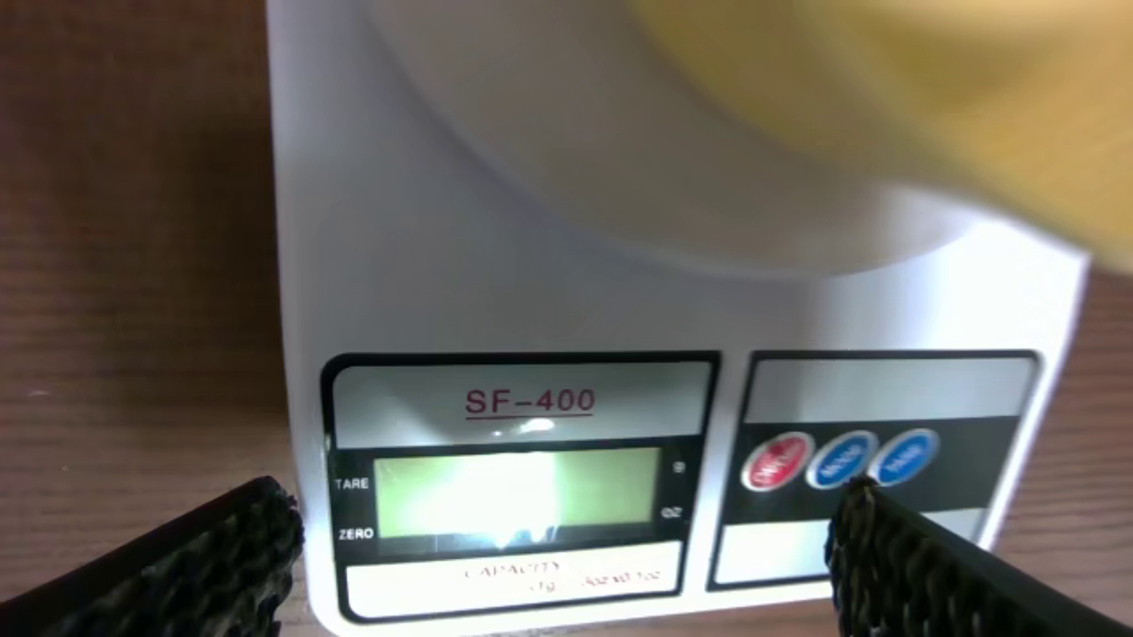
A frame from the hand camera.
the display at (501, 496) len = 50 millimeters
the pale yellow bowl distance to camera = 82 millimeters
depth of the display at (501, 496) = 104 millimeters
